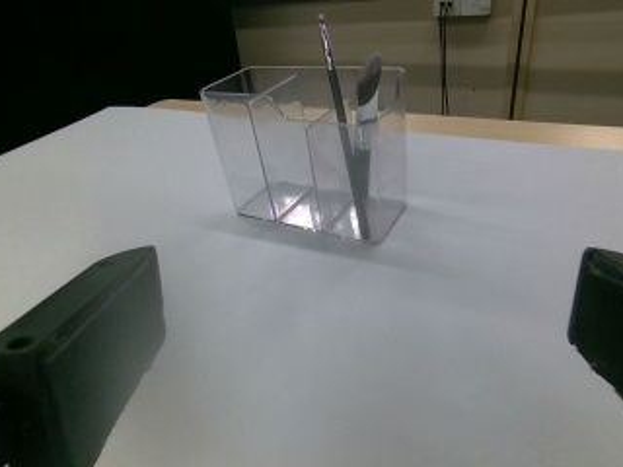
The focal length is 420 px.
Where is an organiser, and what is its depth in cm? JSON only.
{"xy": [308, 150], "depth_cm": 26.4}
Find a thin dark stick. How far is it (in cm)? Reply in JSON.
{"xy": [337, 107], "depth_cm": 28.2}
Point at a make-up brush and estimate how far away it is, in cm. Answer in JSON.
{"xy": [363, 107], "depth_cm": 22.6}
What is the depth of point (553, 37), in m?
1.253
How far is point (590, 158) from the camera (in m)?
0.342
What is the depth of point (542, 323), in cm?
21.4
